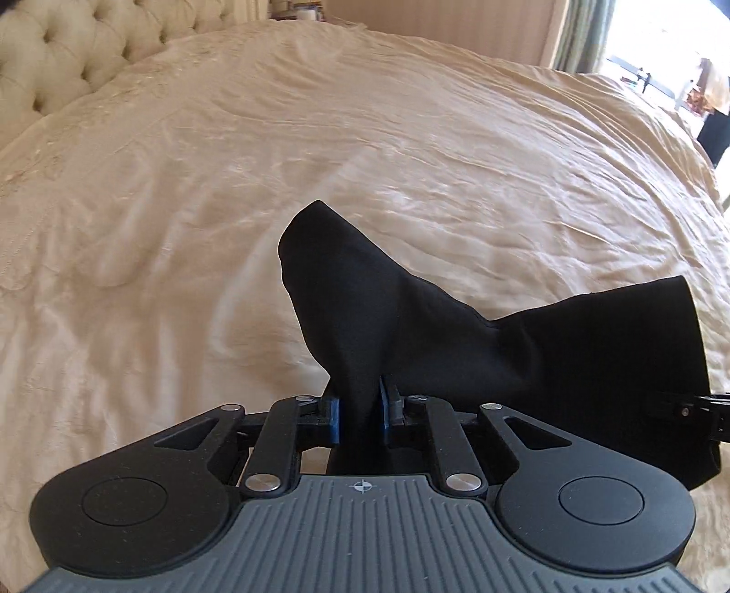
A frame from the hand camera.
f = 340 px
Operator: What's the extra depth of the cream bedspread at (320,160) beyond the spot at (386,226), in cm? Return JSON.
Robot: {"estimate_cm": 7.8}
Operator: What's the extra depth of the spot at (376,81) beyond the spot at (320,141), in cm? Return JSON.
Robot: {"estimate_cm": 19.7}
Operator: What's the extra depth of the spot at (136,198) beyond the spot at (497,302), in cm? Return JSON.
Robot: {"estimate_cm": 6.6}
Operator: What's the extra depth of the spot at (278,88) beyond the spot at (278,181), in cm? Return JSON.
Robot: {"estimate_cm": 20.7}
